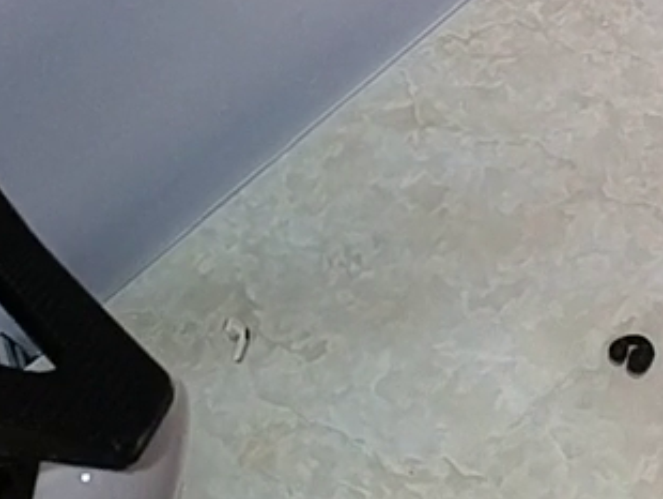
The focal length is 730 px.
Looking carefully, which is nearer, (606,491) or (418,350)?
(606,491)

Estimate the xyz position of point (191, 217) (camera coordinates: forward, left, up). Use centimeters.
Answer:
(67.4, 13.1, 3.0)

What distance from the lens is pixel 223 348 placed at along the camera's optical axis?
53.1cm

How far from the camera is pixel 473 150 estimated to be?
20.98 inches

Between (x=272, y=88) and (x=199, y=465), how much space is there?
1.092 ft

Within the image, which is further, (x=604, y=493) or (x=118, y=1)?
(x=118, y=1)

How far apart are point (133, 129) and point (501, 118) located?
0.983 feet

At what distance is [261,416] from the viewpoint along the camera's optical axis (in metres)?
0.485

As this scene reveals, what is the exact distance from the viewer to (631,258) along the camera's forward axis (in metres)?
0.435

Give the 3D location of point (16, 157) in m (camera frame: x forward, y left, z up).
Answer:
(0.550, 0.255, 0.073)

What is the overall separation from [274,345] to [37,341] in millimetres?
421

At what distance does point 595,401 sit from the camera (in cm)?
39.8

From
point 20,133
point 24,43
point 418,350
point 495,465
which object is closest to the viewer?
point 495,465

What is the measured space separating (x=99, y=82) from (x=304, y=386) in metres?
0.286

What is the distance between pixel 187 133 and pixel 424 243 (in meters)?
0.239

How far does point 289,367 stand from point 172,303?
0.134m

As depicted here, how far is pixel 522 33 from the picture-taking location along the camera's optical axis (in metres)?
0.576

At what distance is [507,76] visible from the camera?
0.558 meters

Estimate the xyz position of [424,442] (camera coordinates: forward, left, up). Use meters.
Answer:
(0.430, -0.057, -0.116)

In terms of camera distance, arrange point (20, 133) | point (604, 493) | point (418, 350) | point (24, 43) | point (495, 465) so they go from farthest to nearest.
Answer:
point (20, 133), point (24, 43), point (418, 350), point (495, 465), point (604, 493)

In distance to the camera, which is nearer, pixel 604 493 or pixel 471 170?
pixel 604 493

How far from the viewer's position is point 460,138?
1.789ft

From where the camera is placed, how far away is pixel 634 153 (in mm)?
473
